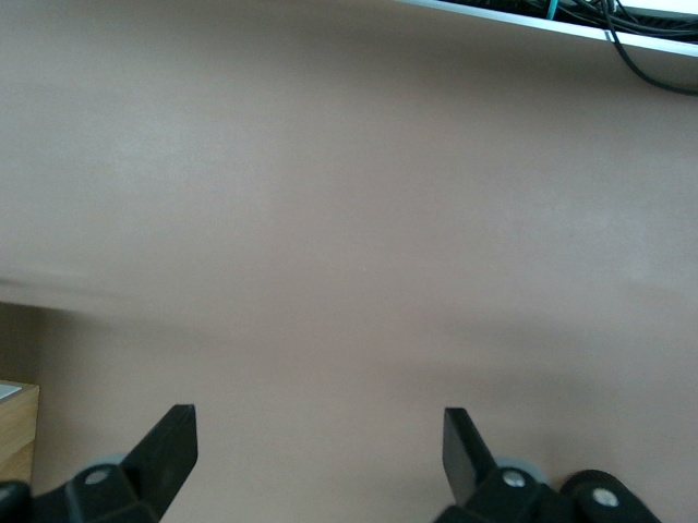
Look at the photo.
the spot at (492, 396) depth from viewpoint - 55 centimeters
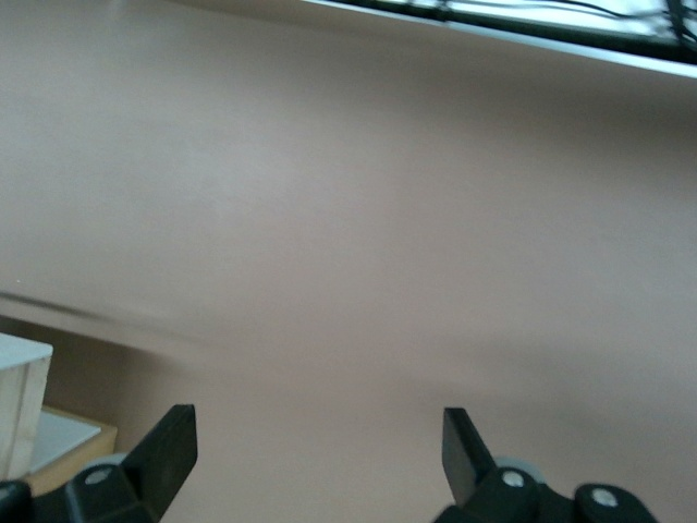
the spot at (354, 116) depth from viewpoint - 48 centimeters
